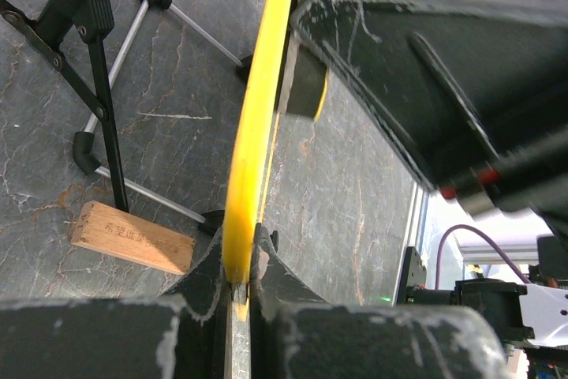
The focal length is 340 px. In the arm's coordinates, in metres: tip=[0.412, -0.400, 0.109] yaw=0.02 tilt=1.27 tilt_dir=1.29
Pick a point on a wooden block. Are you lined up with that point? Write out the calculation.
Wooden block: pixel (114, 233)
Spot straight below the gripper: (146, 248)
Error right in the image ~ -0.022 m
Error up in the image ~ 0.007 m
Image right, in the arm's axes = (cos(yaw), sin(yaw)) = (cos(0.02), sin(0.02)) = (1.000, 0.020)
Image up, in the arm's axes = (-sin(yaw), cos(yaw)) = (-0.020, 1.000)
Move = error right * image right + error up * image up = -0.022 * (1.000, 0.020) + 0.007 * (-0.020, 1.000) = (-0.022, 0.007) m
Target = tip + move = (0.412, -0.400) + (-0.022, 0.007) = (0.390, -0.393) m
Distance to move = sqrt((-0.022)**2 + 0.007**2) = 0.023 m
Lined up (within 0.02 m)? 0.023 >= 0.02, so no
